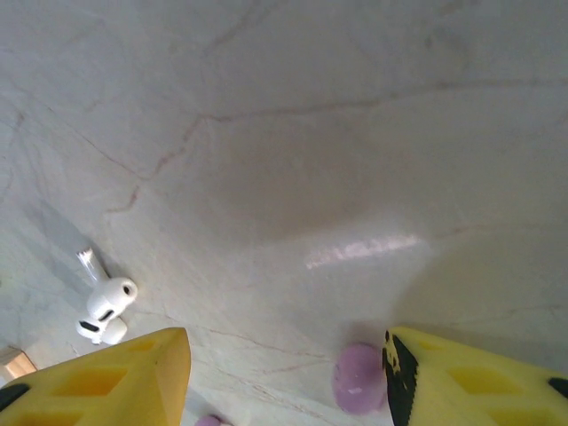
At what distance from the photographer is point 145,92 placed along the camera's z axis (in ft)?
0.316

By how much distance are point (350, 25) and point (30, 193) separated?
5.98 inches

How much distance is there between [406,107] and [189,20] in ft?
0.175

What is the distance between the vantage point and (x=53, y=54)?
105mm

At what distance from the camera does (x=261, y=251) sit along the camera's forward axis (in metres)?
0.105

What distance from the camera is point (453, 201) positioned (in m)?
0.073

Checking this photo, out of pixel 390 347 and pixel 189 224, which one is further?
pixel 189 224

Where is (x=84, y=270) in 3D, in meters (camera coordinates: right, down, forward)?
(-0.092, 0.026, 0.163)

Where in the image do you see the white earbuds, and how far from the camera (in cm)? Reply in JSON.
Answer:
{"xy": [105, 311], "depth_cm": 14.3}

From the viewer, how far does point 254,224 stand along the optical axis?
0.333 feet

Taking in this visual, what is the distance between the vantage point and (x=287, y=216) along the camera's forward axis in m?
0.095

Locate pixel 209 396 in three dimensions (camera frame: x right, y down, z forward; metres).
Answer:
(-0.034, 0.087, 0.166)

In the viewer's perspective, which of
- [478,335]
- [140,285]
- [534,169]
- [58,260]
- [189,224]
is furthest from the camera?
[58,260]

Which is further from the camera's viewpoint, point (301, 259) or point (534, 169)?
point (301, 259)

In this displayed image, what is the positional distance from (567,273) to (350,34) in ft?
0.213

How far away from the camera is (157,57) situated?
8.9 centimetres

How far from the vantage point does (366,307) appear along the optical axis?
9.7 centimetres

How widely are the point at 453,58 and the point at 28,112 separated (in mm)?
137

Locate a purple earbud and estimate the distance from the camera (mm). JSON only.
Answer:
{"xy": [358, 379], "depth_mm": 103}
